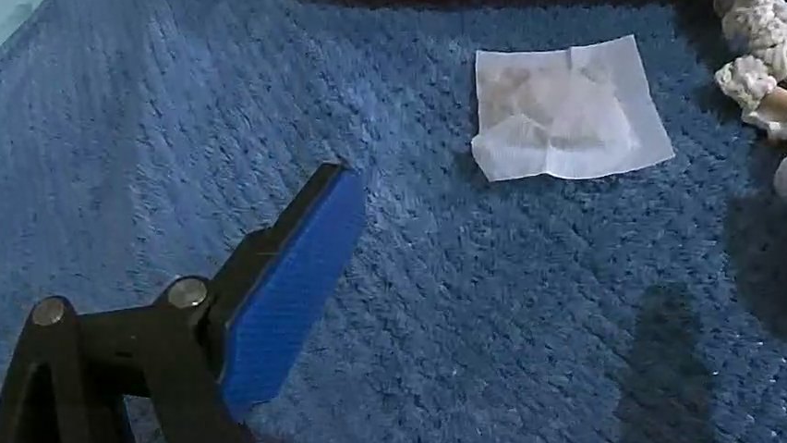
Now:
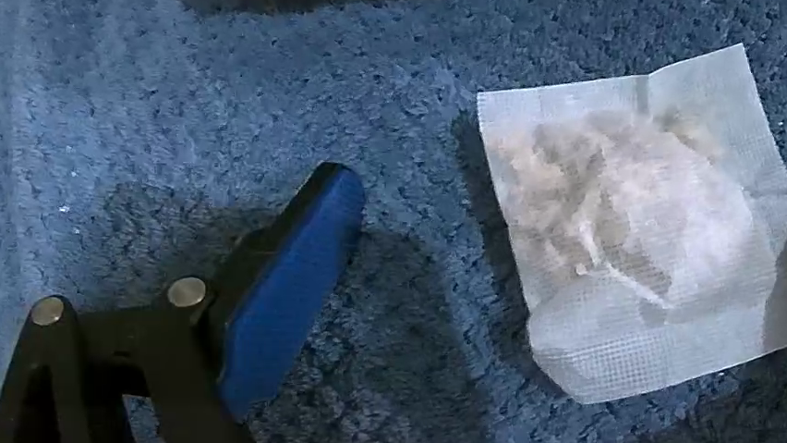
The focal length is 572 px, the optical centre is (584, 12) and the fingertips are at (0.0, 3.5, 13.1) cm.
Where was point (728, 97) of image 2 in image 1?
[616, 61]
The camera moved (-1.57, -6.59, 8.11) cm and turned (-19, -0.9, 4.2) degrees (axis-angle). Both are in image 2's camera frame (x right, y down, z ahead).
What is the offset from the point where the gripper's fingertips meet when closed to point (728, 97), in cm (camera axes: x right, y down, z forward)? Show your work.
In image 1: (616, 61)
Lens distortion: small
Corrected for the turn = (616, 61) rotated by (19, 0.9, -4.2) degrees = (623, -135)
Shift in y = -135 − 97 = -232 px
Pixels from centre = -135 − 12 = -147 px
Depth = (focal length × move down − pixels from centre × move ahead) / shift = (572 × (-6.59) − (-147) × 8.11) / (-232) = (-3769.48 − (-1192.17)) / (-232) = -2577.31 / (-232) = 11.1 cm
Right of the camera = (x − centre x) × depth / focal length = (728 − 584) × 11.1 / 572 = 2.8 cm
Down from the camera = (y − centre y) × depth / focal length = (97 − 12) × 11.1 / 572 = 1.6 cm
Offset = (right, down, depth) − fingertips = (2.8, 1.6, 11.1) − (0.0, 3.5, 13.1) = (2.8, -1.9, -2.0) cm
Is that point where the fingertips would close? no
